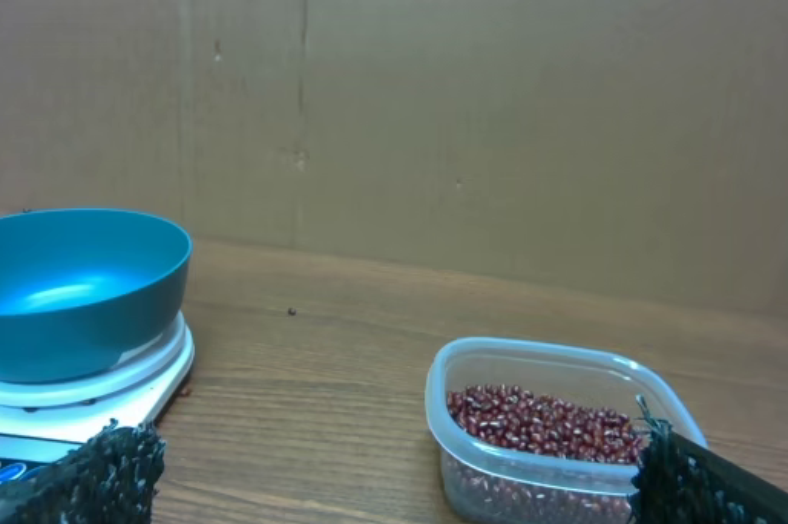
Q1. I want to know the distance between the gripper fingertips and the white scale @ (x=0, y=428). Tell me briefly.
A1. Looks like 318 millimetres.

Q2. how far left-right is the blue bowl @ (x=51, y=285) relative to the hand
Tell me briefly.
A2. Roughly 283 millimetres left for the blue bowl @ (x=51, y=285).

Q3. Given the gripper's current pointing direction, how far ahead of the fingertips is the blue bowl @ (x=51, y=285)? Tell me briefly.
A3. Around 280 millimetres forward.

